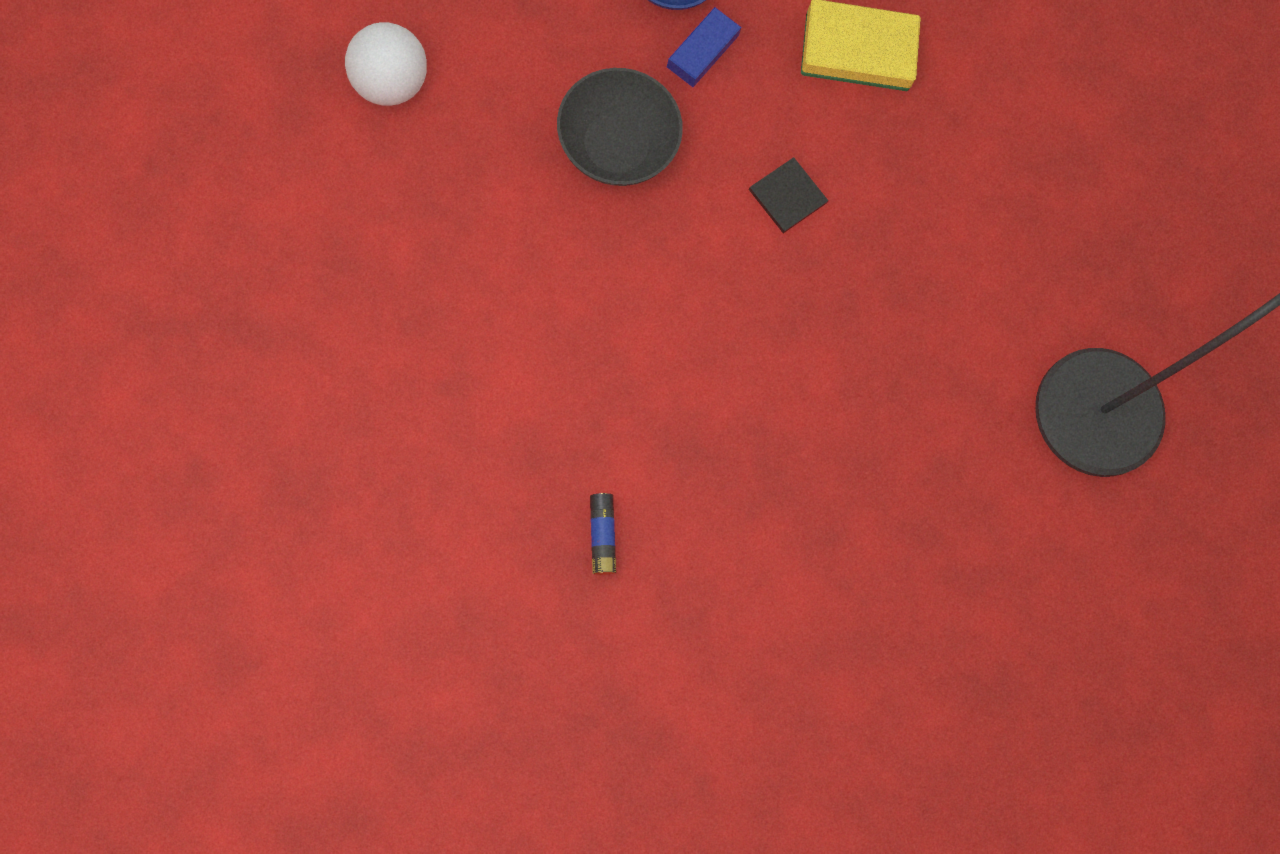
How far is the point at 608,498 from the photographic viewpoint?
1198 mm

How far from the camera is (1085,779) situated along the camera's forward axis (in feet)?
3.940

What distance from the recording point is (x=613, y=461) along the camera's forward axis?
1.226 m

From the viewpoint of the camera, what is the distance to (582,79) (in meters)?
1.263

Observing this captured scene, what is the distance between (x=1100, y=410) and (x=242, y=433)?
30.88 inches

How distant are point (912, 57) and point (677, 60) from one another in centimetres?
23.0

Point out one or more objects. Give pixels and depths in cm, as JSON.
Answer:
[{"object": "tile", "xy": [788, 195], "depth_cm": 129.4}, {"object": "battery", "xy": [602, 534], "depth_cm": 118.9}]

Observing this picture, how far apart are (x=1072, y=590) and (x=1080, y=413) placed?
0.538ft

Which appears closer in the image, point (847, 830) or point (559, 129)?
point (847, 830)

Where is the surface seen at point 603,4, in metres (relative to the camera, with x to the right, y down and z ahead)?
(-0.036, -0.415, 1.329)

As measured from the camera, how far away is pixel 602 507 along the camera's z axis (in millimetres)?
1194

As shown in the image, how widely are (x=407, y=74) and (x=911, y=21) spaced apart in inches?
19.42

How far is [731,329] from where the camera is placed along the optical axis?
1.265 metres

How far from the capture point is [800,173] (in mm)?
1300

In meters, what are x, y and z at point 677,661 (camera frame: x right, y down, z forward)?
(0.033, 0.206, 1.191)

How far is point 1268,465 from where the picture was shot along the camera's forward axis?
4.214 ft

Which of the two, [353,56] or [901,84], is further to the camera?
[901,84]
